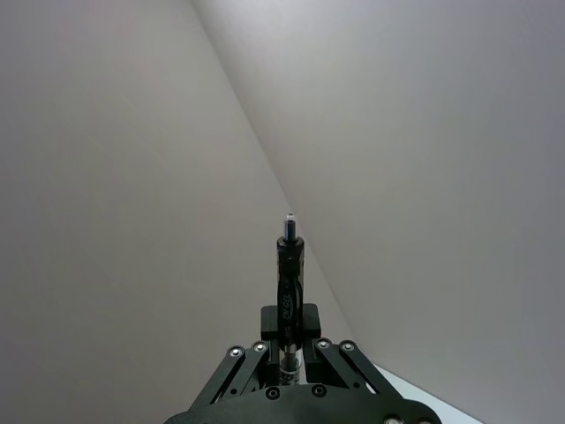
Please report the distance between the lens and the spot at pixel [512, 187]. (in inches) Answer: It's roughly 12 inches from the lens.
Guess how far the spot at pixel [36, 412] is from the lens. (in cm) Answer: Its depth is about 64 centimeters.
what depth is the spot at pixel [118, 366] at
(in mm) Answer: About 698 millimeters.
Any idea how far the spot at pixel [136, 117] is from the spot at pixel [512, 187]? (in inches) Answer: Straight line: 27 inches.
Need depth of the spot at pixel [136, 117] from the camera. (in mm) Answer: It's about 724 millimeters away.
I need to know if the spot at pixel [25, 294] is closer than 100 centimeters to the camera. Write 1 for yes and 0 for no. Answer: 1
